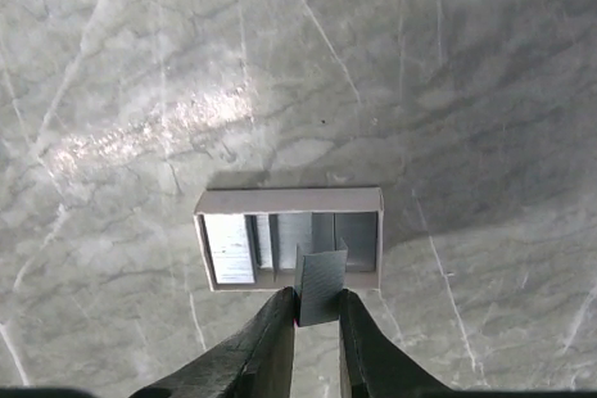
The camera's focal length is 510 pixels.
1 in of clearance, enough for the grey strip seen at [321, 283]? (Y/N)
Y
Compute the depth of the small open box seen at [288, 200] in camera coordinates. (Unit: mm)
147 mm
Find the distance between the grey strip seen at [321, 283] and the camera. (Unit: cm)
14.3 cm
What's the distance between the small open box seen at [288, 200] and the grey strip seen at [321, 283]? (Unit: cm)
2.6 cm
